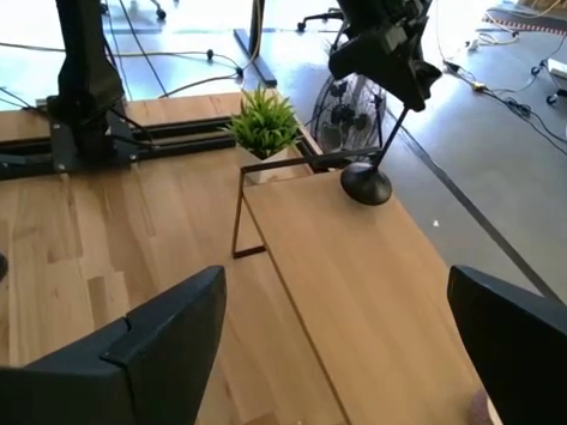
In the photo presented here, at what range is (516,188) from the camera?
223.9cm

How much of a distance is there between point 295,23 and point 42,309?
3.247m

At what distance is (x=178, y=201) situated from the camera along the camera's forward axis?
2.150ft

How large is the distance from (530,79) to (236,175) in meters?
3.597

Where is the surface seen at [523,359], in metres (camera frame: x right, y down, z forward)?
(0.048, 0.029, 0.074)

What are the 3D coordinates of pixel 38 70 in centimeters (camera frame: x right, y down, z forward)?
(-137.7, -80.5, 226.5)

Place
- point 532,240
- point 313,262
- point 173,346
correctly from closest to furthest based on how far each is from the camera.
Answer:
point 173,346 → point 313,262 → point 532,240

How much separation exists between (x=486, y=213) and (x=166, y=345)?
2.280m

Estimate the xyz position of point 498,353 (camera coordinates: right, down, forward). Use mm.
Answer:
(47, 31, 81)

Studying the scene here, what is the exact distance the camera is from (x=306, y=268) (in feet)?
1.390

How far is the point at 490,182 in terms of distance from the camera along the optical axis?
2.247 meters

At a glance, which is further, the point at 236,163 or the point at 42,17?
the point at 42,17

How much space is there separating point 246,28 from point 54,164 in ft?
9.007

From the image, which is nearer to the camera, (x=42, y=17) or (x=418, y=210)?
(x=418, y=210)

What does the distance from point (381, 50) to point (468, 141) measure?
2.505m

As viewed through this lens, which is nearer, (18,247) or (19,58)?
(18,247)

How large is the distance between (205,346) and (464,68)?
12.162ft

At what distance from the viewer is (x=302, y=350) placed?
20.20 inches

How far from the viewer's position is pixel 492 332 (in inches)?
3.29

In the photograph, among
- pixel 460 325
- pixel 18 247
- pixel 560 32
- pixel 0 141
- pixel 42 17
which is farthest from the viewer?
pixel 560 32

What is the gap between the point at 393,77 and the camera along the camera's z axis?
36.9 centimetres

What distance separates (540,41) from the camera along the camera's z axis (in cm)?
392.5

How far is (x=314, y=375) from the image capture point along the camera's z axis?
49.3 cm
